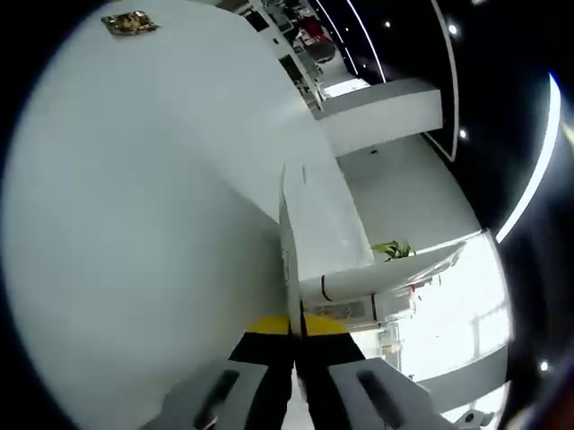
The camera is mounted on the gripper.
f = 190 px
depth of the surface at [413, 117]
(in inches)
approx. 76.1 in

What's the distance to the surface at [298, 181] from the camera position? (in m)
approx. 0.315 m

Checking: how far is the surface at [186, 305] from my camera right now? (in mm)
approx. 88 mm

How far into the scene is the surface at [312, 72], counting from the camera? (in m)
approx. 2.453 m

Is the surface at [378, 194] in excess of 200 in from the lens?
nope

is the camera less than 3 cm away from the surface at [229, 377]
nope

